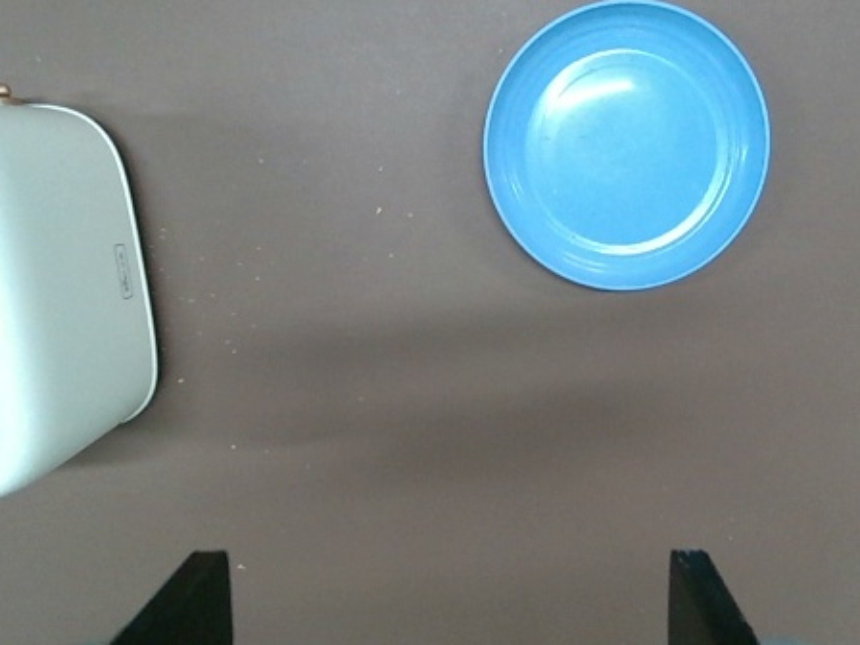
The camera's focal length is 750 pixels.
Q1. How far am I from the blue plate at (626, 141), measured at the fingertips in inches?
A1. 16.1

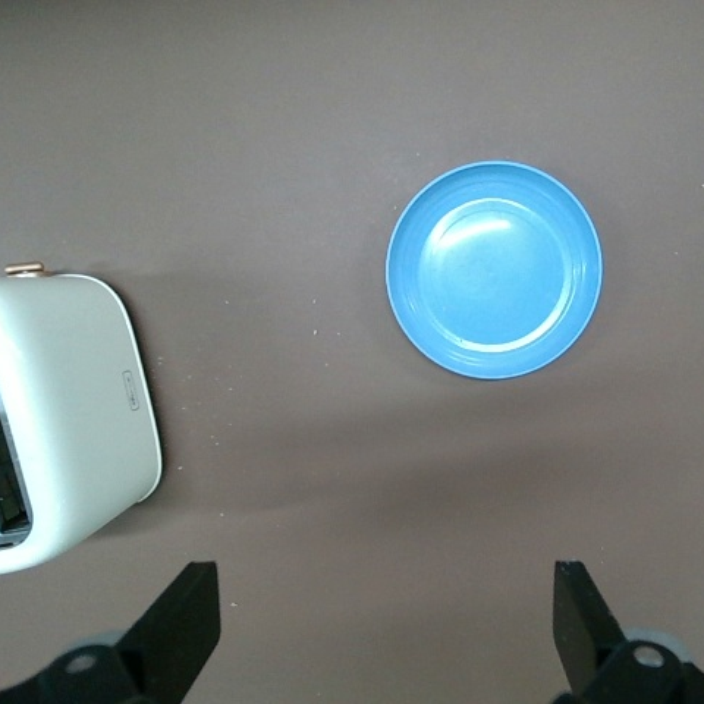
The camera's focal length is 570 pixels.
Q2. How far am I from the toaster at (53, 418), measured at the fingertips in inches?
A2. 14.4

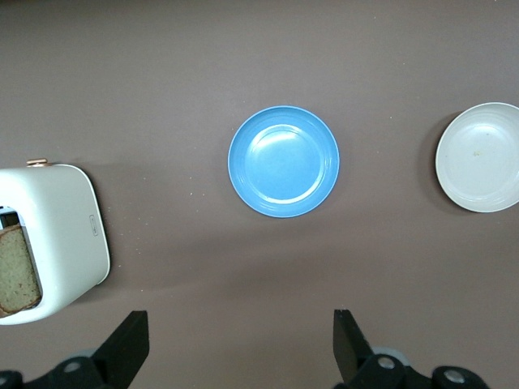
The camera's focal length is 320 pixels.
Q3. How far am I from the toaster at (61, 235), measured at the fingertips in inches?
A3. 16.2

